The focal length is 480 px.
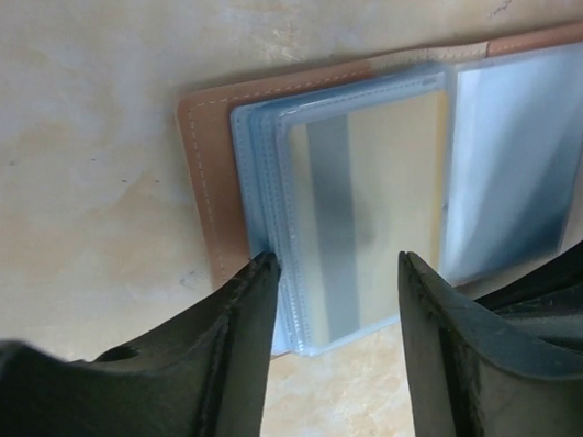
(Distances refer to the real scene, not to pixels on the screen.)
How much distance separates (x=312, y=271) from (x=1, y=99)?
3.85 inches

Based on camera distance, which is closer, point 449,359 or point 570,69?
point 449,359

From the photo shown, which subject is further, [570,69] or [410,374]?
[570,69]

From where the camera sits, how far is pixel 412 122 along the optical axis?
0.498 ft

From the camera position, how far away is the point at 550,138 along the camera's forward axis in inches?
7.14

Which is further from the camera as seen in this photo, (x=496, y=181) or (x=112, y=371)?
(x=496, y=181)

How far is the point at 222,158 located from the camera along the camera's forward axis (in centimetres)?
14.0

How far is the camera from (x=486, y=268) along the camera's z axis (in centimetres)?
20.1

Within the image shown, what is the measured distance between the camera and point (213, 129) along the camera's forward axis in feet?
0.444

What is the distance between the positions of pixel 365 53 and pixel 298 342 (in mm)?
102

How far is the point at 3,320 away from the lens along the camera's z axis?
5.40 inches

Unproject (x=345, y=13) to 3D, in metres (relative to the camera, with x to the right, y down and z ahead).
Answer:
(0.016, -0.060, 0.135)

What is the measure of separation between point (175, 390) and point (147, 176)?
0.085m

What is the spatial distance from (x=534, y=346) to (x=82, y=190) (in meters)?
0.113

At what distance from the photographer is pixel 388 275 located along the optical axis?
176mm

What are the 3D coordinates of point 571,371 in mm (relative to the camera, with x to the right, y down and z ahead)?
(36, 20, 58)

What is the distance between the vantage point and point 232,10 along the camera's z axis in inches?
4.84

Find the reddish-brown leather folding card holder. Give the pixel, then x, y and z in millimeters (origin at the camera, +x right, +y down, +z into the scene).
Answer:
[209, 191], at (-24, -8, 143)
